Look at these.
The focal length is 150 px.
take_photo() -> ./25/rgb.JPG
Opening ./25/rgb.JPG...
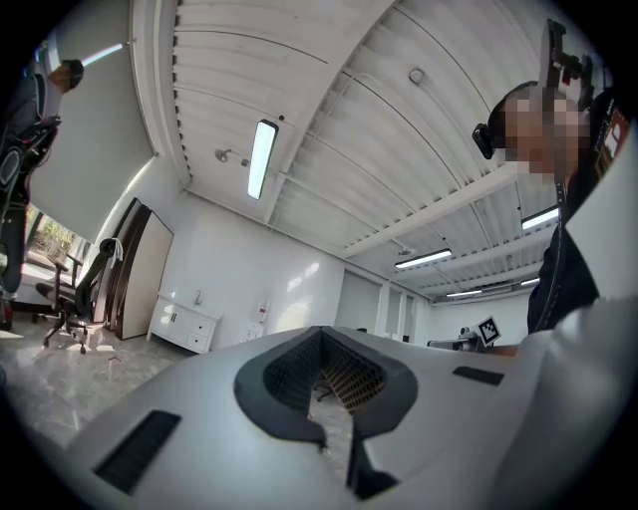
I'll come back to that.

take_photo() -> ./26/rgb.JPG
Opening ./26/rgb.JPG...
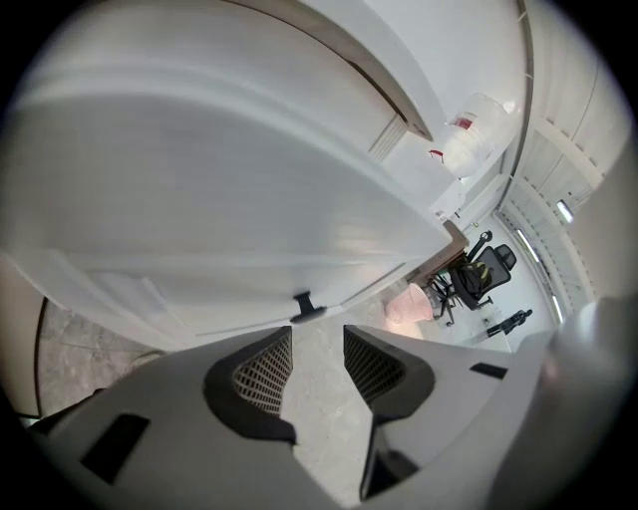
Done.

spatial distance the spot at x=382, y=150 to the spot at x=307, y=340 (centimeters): 73
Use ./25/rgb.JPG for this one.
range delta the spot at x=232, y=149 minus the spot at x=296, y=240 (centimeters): -171
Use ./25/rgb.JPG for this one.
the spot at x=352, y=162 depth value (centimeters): 163
